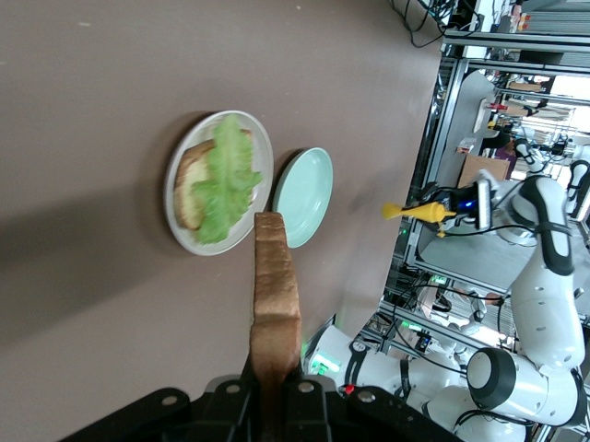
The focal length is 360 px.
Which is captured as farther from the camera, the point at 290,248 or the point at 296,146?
the point at 290,248

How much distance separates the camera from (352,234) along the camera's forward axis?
110.1 cm

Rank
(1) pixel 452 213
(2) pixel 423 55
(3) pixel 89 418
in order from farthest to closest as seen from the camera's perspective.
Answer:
(2) pixel 423 55
(1) pixel 452 213
(3) pixel 89 418

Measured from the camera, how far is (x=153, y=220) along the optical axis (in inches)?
16.99

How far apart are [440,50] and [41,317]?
1.51 metres

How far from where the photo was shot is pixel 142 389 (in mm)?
499

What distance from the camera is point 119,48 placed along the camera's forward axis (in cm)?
33.7

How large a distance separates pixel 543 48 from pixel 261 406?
1498 mm

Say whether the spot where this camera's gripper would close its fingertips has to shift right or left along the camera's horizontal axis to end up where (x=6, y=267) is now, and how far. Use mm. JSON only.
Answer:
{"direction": "left", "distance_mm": 244}

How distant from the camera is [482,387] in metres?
0.76

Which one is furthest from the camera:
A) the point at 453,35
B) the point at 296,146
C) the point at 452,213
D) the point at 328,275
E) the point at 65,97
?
the point at 453,35

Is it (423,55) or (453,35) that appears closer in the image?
(423,55)

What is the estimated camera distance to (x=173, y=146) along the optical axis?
426mm

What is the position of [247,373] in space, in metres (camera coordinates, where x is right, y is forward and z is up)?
(-0.019, 0.130, -0.054)

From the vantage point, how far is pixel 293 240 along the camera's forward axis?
0.74 m

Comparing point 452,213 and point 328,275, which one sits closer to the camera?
point 452,213

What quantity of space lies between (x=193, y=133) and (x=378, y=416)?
385 mm

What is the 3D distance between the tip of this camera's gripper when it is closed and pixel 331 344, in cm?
96.5

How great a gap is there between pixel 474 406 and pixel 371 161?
0.69 meters

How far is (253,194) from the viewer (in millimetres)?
561

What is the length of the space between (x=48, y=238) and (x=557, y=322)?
35.43 inches

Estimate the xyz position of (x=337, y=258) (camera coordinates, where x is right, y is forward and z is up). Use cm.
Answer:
(11.6, 104.6, -9.7)

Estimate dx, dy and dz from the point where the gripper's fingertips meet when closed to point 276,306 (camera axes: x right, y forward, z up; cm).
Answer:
(0.2, -2.2, 3.0)

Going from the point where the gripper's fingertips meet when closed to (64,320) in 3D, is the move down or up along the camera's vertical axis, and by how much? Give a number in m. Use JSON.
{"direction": "down", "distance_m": 0.038}

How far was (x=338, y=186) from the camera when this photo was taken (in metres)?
0.90

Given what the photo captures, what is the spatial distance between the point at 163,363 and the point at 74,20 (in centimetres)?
43.7

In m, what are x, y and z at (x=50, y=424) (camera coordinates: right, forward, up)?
(-0.273, 0.391, -0.220)
